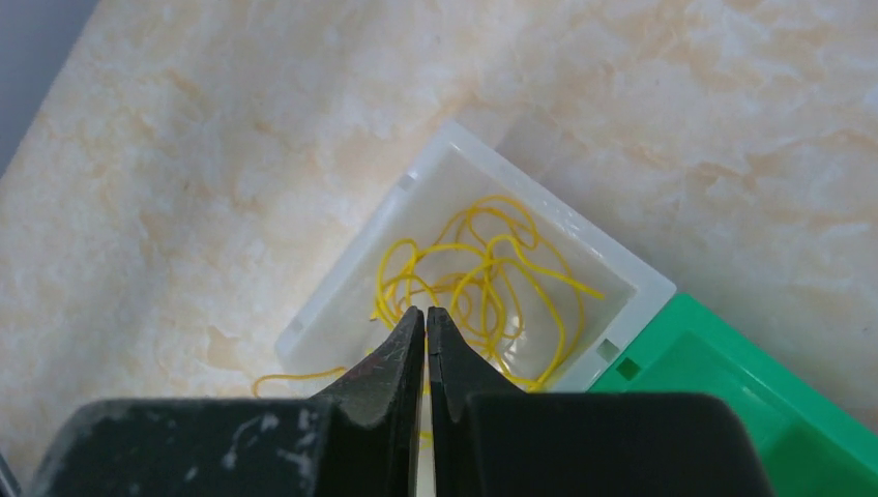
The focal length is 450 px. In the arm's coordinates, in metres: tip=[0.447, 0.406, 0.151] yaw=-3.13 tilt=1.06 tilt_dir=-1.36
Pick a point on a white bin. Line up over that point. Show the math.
White bin: at (363, 243)
Spot straight below the gripper: (497, 317)
Error right in the picture: about -0.049 m
Error up in the picture: about 0.033 m
Picture right, in the arm's axes = (cos(yaw), sin(yaw)) = (cos(-3.13), sin(-3.13)) = (-1.000, -0.012)
Picture up, in the arm's axes = (-sin(yaw), cos(yaw)) = (0.012, -1.000)
Move = error right * picture right + error up * picture up = -0.049 * (-1.000, -0.012) + 0.033 * (0.012, -1.000) = (0.049, -0.032) m
Target = tip + move = (0.447, 0.406) + (0.049, -0.032) = (0.496, 0.374) m
Distance to move = sqrt(0.049^2 + (-0.032)^2) = 0.059 m
Lined up before the move (within 0.02 m)? 0.059 >= 0.02, so no
